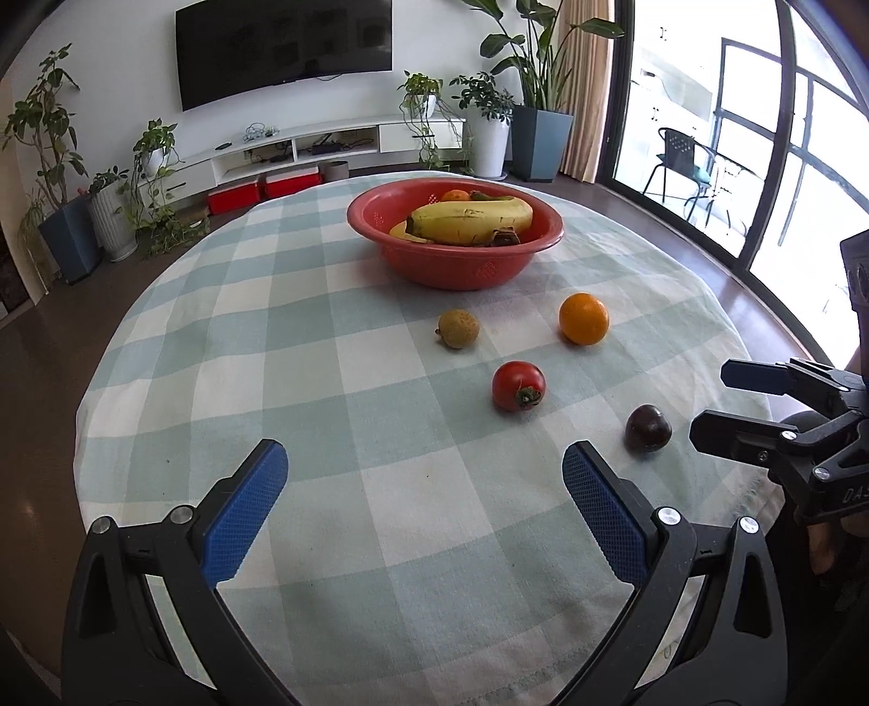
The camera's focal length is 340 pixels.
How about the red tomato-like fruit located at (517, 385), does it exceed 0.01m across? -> yep
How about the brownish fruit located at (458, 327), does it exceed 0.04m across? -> nope
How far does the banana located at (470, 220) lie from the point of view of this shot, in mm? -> Somewhere near 220mm.
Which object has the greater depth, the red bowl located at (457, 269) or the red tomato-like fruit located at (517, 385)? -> My answer is the red bowl.
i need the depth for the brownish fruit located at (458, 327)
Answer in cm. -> That's 22.1cm.
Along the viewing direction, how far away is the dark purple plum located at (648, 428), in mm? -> 159mm or so.
